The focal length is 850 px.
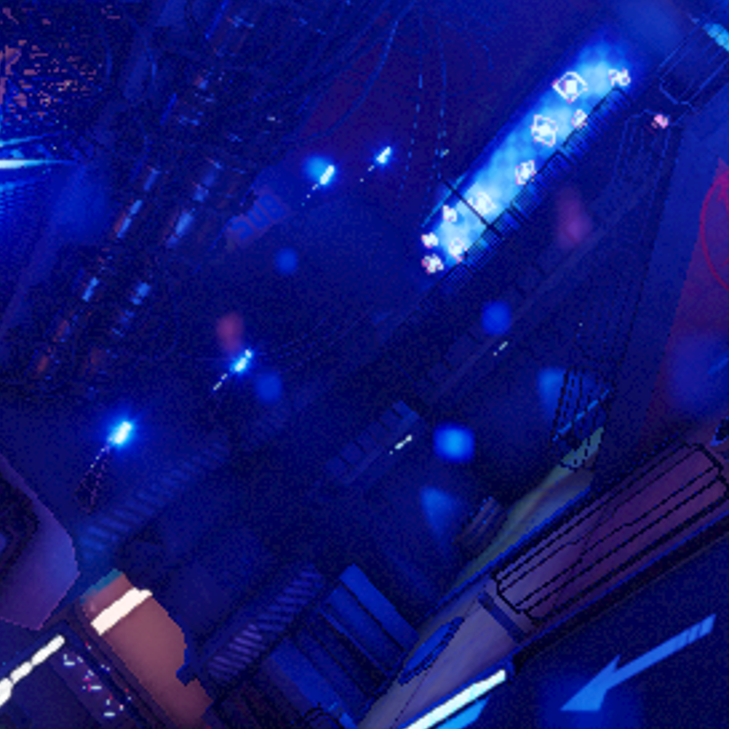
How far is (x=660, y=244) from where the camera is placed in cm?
1802

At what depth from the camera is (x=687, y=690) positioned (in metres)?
10.2

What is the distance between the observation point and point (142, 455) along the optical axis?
22.7 m

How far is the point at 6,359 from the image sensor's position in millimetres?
20894

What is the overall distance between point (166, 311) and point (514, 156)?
1705 centimetres

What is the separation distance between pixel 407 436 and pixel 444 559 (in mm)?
3906

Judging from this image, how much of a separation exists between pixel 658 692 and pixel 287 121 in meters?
11.9

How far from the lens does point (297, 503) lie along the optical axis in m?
27.7

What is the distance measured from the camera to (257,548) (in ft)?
79.9

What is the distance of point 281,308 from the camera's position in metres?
29.7

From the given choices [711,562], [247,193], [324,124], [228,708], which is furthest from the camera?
[324,124]

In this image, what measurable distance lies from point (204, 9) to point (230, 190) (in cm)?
403

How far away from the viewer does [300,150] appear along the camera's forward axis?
37781mm

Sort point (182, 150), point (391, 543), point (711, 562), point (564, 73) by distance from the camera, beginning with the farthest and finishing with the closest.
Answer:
point (564, 73)
point (391, 543)
point (182, 150)
point (711, 562)

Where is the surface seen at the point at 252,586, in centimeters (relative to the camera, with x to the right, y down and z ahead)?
(-297, 579, 2356)

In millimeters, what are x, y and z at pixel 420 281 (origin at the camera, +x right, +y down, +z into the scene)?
(2363, -3592, 35318)

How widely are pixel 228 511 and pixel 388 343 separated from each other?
10.9 meters

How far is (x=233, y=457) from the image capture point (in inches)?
992

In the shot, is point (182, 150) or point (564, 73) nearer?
point (182, 150)

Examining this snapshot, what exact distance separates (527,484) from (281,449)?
335 inches

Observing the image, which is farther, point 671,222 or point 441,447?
point 441,447

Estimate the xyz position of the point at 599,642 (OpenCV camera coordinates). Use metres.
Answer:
(3.66, 4.23, 13.67)

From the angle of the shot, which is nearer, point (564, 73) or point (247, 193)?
point (247, 193)
